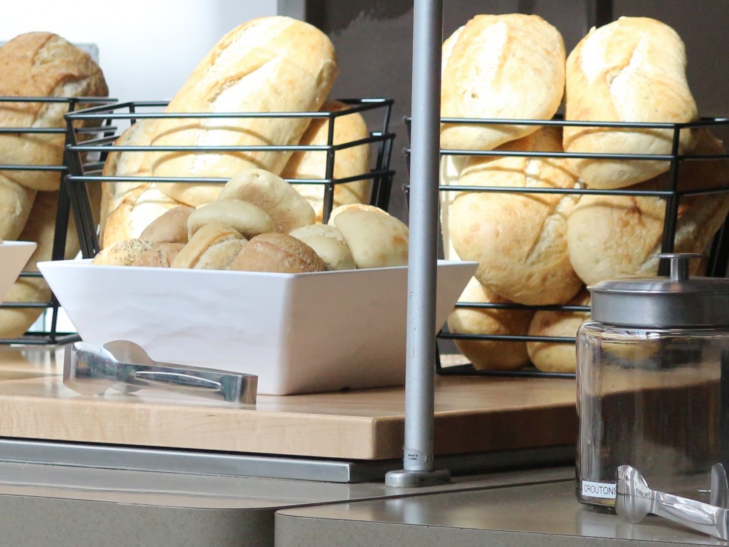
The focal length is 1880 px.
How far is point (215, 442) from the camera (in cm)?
143.3
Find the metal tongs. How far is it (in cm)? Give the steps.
Location: (150, 373)
Edges: (66, 361), (256, 388)
Apparent size = √((256 - 66)² + (388 - 361)²) = 192 px
Actual size ≈ 15.4 cm
Depth = focal length · actual size / apparent size = 1880 · 15.4 / 192 = 150.8 cm
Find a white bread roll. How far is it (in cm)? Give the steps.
Location: (246, 87)
Edges: (162, 189), (316, 29)
Apparent size = √((316 - 162)² + (189 - 29)²) = 222 px
Actual size ≈ 21.5 cm
Depth = focal length · actual size / apparent size = 1880 · 21.5 / 222 = 182.1 cm
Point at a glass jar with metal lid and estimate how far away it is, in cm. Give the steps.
Location: (678, 387)
Edges: (666, 255), (690, 497)
Apparent size = √((690 - 666)² + (497 - 255)²) = 243 px
Actual size ≈ 16.7 cm
Depth = focal length · actual size / apparent size = 1880 · 16.7 / 243 = 129.2 cm
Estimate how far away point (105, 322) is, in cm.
157.1
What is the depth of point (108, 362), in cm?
151.3
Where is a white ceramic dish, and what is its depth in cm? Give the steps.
Location: (255, 318)
Edges: (61, 303), (438, 326)
Apparent size = √((438 - 61)² + (326 - 303)²) = 378 px
Actual size ≈ 30.9 cm
Depth = focal length · actual size / apparent size = 1880 · 30.9 / 378 = 153.7 cm
